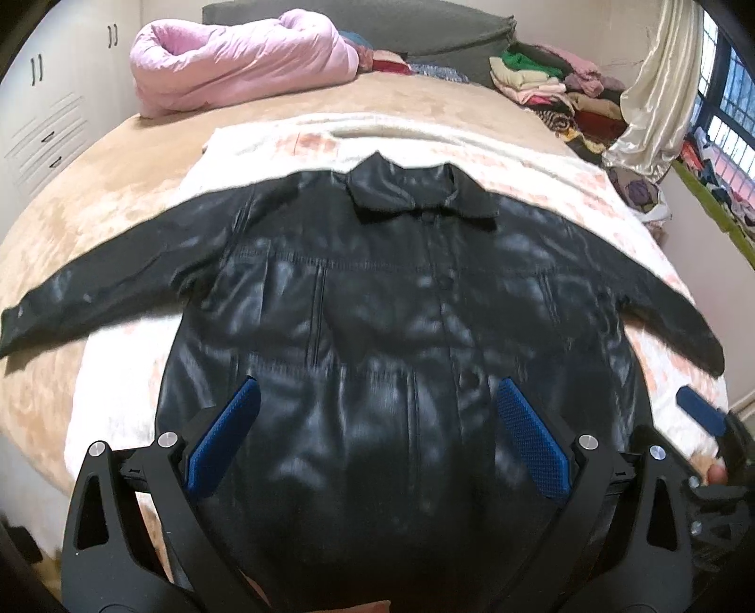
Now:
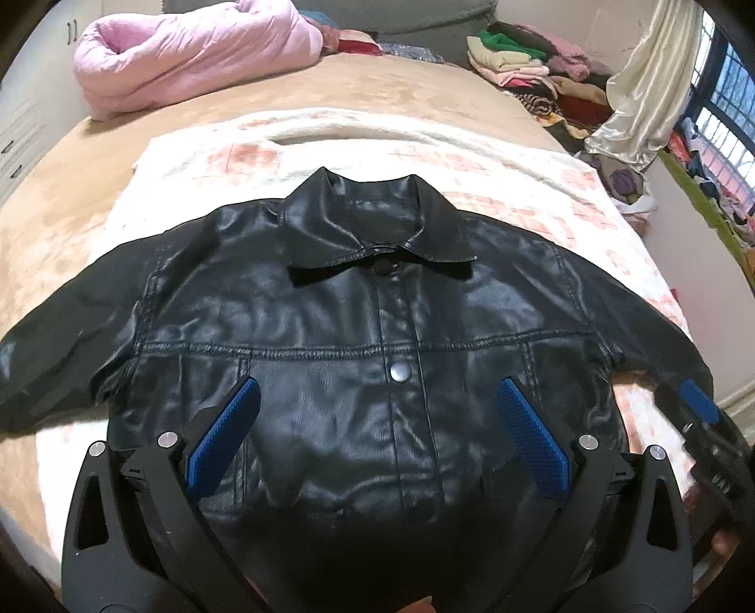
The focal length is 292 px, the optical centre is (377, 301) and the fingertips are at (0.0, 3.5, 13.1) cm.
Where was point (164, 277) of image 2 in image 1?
[254, 208]
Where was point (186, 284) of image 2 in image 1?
[272, 215]
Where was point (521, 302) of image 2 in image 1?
[537, 248]
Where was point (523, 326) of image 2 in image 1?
[539, 264]
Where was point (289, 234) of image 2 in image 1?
[355, 191]
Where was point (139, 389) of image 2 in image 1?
[223, 284]
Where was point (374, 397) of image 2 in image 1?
[426, 297]
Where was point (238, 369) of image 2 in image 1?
[316, 272]
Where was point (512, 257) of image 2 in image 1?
[528, 221]
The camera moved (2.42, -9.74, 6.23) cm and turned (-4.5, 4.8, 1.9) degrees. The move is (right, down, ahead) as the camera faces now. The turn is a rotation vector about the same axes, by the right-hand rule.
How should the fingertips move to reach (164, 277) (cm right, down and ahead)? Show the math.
In image 1: (254, 208)
Lens distortion: too large to triangulate
Depth: about 20.3 cm
Right of the camera: about -18.5 cm
Down from the camera: about -2.0 cm
From the fingertips = (right, down, depth) - fingertips = (-18.5, -2.0, 20.3) - (0.0, 3.5, 13.1) = (-18.5, -5.5, 7.2) cm
Between the fingers? no
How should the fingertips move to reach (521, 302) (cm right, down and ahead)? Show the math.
In image 1: (537, 248)
Lens distortion: too large to triangulate
Depth: about 27.0 cm
Right of the camera: about 14.6 cm
Down from the camera: about 0.1 cm
From the fingertips = (right, down, depth) - fingertips = (14.6, 0.1, 27.0) - (0.0, 3.5, 13.1) = (14.6, -3.4, 13.9) cm
Between the fingers? no
